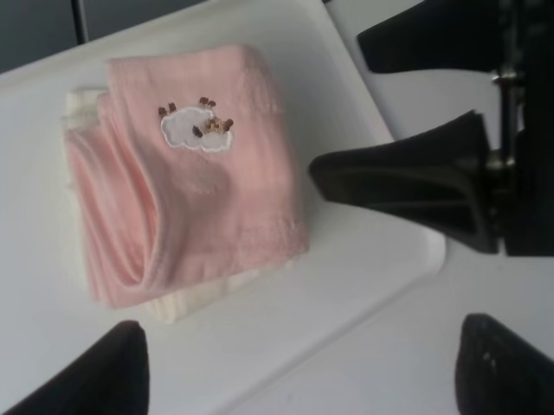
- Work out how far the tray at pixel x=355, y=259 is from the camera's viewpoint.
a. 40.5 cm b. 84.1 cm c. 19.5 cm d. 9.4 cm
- a
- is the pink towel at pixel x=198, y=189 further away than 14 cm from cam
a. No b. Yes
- b
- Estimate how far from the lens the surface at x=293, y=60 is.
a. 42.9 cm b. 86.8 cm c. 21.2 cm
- a
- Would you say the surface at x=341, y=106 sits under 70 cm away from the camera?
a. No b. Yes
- b
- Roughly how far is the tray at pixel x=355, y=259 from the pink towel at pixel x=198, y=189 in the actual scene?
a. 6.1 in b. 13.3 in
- a
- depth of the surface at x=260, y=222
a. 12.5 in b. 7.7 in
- a
